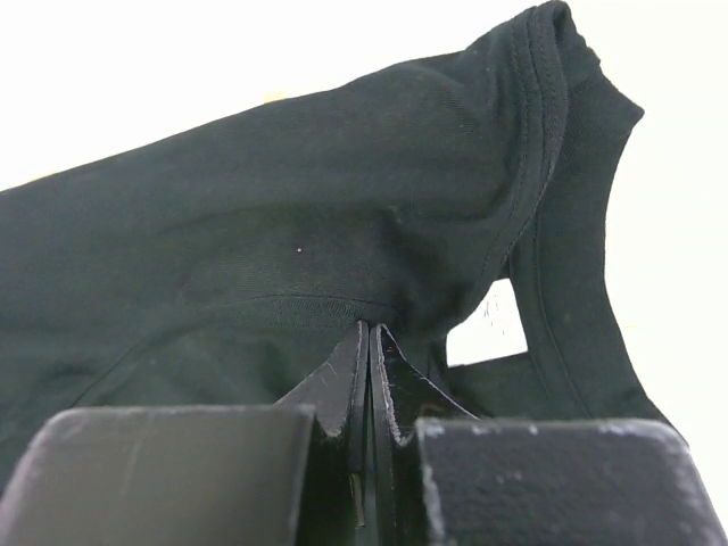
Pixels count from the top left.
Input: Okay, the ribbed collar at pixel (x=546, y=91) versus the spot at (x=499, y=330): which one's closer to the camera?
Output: The ribbed collar at pixel (x=546, y=91)
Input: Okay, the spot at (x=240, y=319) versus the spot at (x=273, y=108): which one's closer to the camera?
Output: The spot at (x=273, y=108)
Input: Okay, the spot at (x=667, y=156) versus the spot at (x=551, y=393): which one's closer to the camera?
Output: The spot at (x=667, y=156)
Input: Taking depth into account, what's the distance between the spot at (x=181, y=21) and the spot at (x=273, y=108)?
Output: ~5.1 cm
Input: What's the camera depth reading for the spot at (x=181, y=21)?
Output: ~16.3 cm
